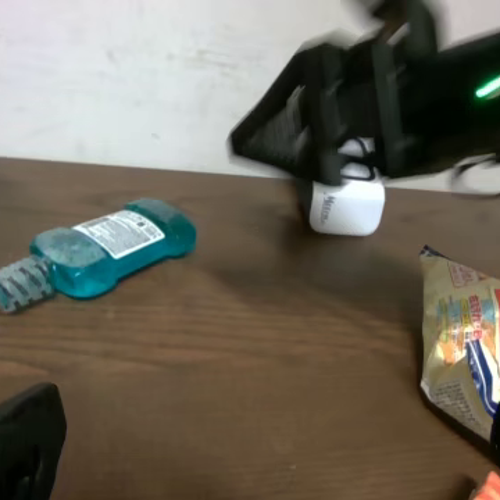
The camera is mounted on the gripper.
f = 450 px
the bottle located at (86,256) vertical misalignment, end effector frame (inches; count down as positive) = 3.4
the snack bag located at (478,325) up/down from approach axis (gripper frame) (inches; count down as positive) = 5.0
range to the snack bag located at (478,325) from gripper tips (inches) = 11.3
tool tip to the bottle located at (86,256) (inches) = 11.8
